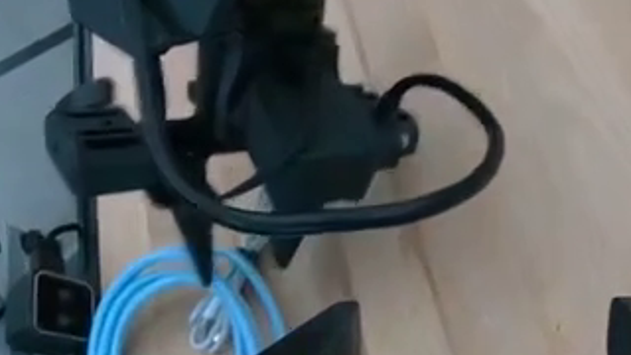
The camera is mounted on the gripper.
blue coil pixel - (172, 330)
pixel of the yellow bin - Yellow bin not visible
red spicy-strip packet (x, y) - Not in this picture
